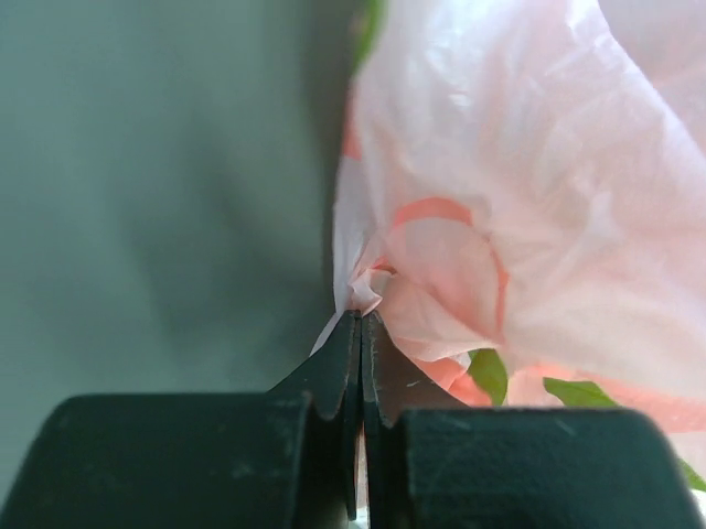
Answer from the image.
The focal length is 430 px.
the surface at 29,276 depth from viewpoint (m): 0.10
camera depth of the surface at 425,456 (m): 0.03
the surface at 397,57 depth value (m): 0.14
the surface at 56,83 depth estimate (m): 0.10
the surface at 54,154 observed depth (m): 0.10
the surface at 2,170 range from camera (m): 0.09
